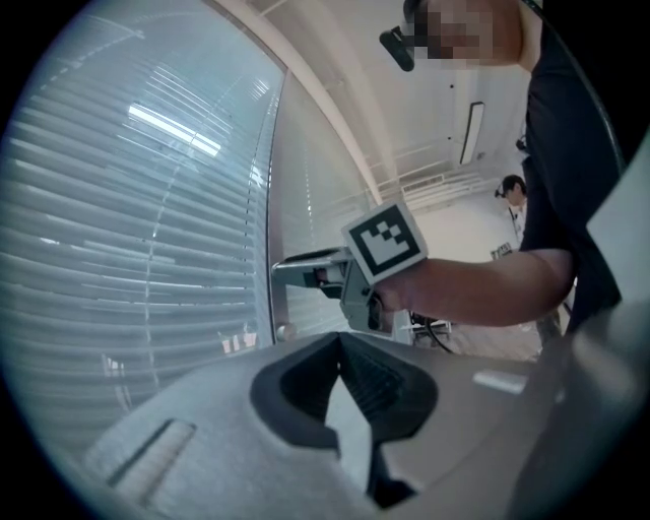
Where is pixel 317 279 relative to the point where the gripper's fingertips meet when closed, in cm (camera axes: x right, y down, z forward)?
(-2.2, -2.6, 7.1)

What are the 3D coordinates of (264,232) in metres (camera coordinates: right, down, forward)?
(-0.120, -0.046, 0.270)

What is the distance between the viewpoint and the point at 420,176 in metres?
2.705

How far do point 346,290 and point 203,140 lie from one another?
13.21 inches

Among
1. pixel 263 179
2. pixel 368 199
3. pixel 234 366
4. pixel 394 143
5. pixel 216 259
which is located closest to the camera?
pixel 234 366

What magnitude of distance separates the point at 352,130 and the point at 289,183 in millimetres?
2254

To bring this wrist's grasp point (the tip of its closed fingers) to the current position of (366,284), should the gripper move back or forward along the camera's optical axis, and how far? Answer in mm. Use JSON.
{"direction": "forward", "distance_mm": 39}

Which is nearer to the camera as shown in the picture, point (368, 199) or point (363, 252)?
point (363, 252)

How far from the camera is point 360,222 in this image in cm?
13.7

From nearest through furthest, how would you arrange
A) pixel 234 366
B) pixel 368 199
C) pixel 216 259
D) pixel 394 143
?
pixel 234 366 → pixel 216 259 → pixel 368 199 → pixel 394 143

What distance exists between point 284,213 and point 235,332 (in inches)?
10.05

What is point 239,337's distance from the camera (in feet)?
0.604

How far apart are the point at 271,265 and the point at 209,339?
144 millimetres

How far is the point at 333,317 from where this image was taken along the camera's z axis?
40.8 cm

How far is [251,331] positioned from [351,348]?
0.184 m

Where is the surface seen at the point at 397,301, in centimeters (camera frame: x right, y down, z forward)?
(7.9, 5.1, 16.5)

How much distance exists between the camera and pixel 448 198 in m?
2.551

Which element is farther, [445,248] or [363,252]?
[445,248]

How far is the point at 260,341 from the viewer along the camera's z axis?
0.209 metres

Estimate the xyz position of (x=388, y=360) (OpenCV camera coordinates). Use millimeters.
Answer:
(29, 50, 64)

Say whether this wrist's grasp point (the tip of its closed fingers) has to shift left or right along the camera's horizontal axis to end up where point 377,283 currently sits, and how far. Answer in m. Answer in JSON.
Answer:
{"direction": "right", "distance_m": 0.046}

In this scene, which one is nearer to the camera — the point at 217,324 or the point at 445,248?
the point at 217,324

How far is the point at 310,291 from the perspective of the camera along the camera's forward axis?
1.133 ft

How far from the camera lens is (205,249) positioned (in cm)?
17.6

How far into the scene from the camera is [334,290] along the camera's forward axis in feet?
0.606

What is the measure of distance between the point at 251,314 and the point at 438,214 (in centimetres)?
360.5

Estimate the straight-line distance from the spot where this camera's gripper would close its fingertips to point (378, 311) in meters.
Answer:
0.086
